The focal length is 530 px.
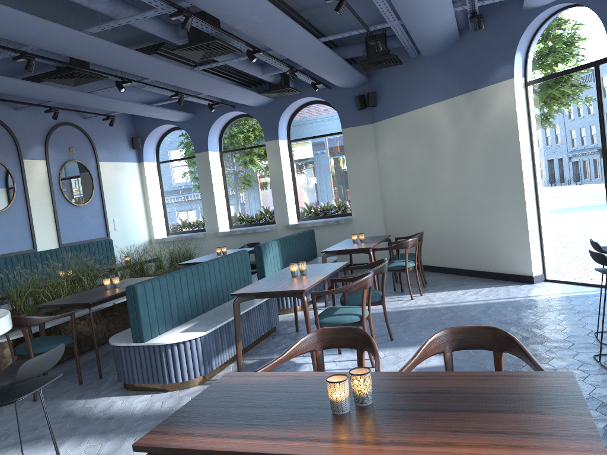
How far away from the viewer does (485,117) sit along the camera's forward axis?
7.24 m

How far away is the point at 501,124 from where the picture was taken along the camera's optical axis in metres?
7.01

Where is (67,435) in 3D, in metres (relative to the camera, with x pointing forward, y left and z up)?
(3.84, 1.72, -1.52)

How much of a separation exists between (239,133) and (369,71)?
3133 mm

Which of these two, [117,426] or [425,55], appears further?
[425,55]

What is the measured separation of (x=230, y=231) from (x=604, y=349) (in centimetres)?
752

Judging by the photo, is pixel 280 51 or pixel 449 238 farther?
pixel 449 238

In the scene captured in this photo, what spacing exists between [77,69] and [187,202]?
5.30 m

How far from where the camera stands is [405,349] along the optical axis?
485 cm

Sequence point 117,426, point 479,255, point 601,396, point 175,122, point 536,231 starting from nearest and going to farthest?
point 601,396 < point 117,426 < point 536,231 < point 479,255 < point 175,122

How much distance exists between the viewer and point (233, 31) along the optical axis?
7.30m

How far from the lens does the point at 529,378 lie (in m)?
1.93

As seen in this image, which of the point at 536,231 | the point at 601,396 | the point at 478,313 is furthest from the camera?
the point at 536,231

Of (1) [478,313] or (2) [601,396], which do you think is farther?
(1) [478,313]

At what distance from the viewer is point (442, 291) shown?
23.4ft

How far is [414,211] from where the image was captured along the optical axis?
8954mm

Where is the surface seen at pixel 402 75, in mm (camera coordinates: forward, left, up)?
(8735, -1650, 2527)

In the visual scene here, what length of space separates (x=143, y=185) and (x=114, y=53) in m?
5.75

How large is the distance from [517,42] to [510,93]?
62 centimetres

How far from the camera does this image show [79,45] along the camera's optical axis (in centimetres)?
559

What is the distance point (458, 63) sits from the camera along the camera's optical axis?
7558 millimetres

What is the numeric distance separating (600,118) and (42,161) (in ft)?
27.6

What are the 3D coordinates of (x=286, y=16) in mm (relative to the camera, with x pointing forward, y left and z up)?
(5659, 188, 2275)
